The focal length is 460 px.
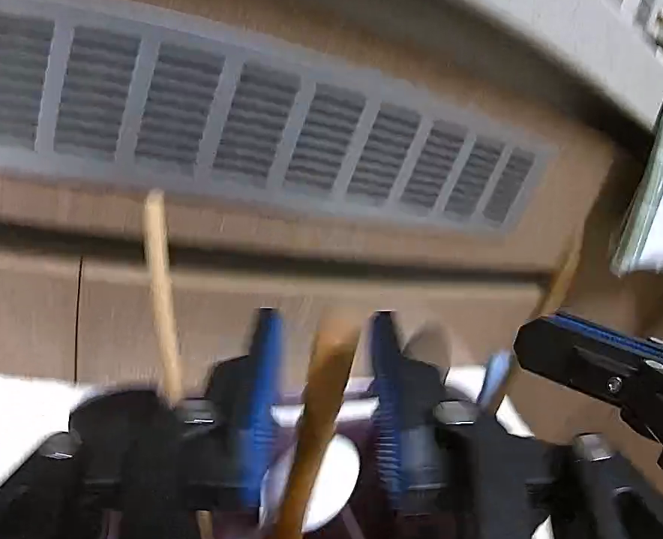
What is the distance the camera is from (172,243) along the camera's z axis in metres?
0.224

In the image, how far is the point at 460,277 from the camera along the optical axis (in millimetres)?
350

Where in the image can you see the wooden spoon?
[312,445]

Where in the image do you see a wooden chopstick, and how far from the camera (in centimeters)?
[163,287], 14.0 centimeters

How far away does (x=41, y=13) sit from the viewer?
0.132 m

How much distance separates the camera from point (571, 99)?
280 mm

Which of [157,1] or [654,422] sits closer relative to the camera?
[654,422]

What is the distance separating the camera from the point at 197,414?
0.252 feet

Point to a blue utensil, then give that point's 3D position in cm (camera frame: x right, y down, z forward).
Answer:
[493, 374], at (7.3, 4.9, 19.9)

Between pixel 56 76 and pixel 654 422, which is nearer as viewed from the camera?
pixel 654 422

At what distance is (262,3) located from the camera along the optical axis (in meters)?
0.168

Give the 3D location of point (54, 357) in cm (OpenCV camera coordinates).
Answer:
(-16.1, 5.7, 23.4)

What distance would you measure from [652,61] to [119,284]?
0.390 meters

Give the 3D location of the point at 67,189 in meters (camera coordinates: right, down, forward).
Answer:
(-0.119, -0.032, 0.180)

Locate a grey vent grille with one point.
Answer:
(141, 100)

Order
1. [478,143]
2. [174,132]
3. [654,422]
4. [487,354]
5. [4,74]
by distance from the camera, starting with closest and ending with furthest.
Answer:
[654,422] < [4,74] < [174,132] < [478,143] < [487,354]

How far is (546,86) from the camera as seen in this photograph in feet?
0.861

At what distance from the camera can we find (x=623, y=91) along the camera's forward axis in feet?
0.862

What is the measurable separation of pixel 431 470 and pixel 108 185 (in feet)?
0.594

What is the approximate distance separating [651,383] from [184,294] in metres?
0.222

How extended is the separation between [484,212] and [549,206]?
7.7 cm
